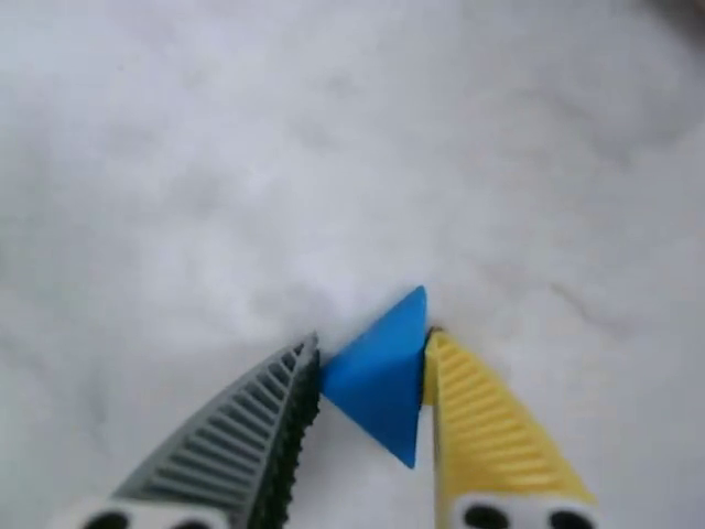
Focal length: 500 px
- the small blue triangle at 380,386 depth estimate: 121mm
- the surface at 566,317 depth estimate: 123mm
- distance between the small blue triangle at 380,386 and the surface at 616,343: 60mm
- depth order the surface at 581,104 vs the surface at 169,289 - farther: the surface at 169,289
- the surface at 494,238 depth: 115mm
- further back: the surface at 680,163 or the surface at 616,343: the surface at 616,343
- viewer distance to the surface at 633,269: 117mm
